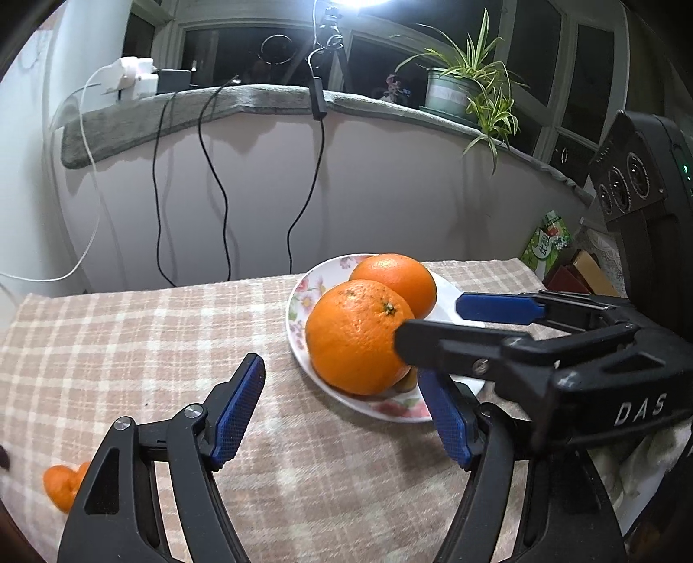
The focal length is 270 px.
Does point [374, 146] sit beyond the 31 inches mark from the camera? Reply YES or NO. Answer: NO
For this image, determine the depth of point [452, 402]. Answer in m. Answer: approx. 0.080 meters
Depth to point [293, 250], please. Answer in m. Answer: approx. 0.484 meters
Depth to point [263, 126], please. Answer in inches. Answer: approx. 12.6 inches
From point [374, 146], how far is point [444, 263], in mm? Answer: approx. 221 millimeters
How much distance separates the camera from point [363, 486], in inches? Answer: approx. 5.5 inches
